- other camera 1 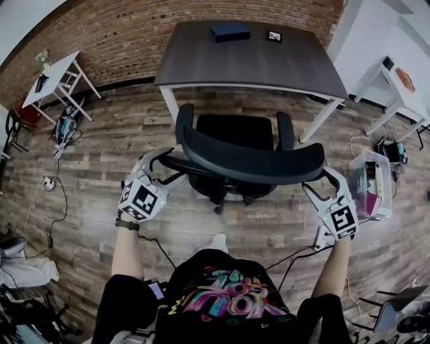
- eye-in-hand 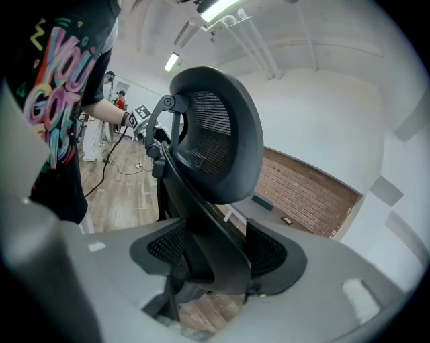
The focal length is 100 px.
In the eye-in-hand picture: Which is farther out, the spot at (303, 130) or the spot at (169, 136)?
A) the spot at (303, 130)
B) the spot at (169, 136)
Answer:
A
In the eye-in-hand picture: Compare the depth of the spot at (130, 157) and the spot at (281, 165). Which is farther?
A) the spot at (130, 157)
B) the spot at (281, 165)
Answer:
A
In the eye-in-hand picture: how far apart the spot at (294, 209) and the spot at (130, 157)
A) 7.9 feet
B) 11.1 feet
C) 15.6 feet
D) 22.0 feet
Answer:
B
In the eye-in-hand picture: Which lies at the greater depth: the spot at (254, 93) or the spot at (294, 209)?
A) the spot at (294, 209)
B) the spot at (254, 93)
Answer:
B
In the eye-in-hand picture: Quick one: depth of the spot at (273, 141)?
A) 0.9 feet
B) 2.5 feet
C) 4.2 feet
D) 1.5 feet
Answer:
C
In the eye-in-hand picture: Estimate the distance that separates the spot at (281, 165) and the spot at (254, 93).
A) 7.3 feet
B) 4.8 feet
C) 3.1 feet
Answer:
B
